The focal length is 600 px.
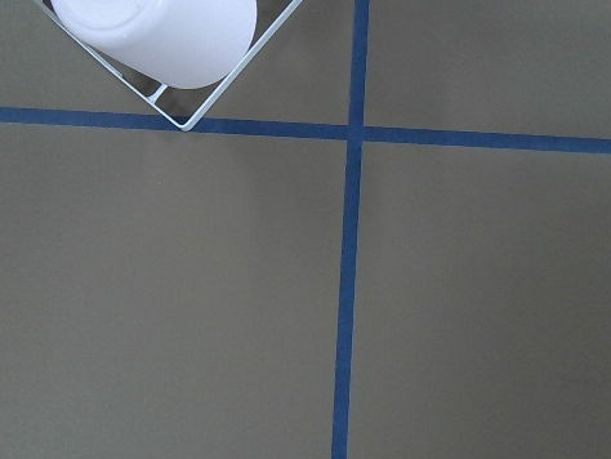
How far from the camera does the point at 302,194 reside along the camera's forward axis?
0.39 meters

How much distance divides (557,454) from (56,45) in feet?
1.39

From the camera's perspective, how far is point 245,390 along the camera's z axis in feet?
1.29

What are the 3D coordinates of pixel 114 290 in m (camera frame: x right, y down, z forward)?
(-0.126, 0.040, 0.392)

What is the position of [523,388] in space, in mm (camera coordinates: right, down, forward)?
(141, 103, 395)

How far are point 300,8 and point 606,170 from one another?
227mm

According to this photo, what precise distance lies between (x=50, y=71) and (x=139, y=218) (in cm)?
11.5

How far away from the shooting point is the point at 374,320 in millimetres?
394

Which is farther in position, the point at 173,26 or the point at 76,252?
the point at 76,252

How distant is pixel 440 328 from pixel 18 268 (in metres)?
0.28

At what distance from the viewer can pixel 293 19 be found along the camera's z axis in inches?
15.48

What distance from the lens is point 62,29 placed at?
0.39 m

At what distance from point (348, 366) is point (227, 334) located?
82 millimetres

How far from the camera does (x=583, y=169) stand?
1.295 feet

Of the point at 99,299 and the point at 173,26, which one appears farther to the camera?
the point at 99,299

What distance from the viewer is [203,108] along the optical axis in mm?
382

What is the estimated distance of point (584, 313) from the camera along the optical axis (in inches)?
15.55

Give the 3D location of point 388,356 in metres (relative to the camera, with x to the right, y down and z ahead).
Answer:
(0.054, 0.082, 0.394)

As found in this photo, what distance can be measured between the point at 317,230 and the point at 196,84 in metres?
0.13

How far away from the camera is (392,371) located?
0.39m
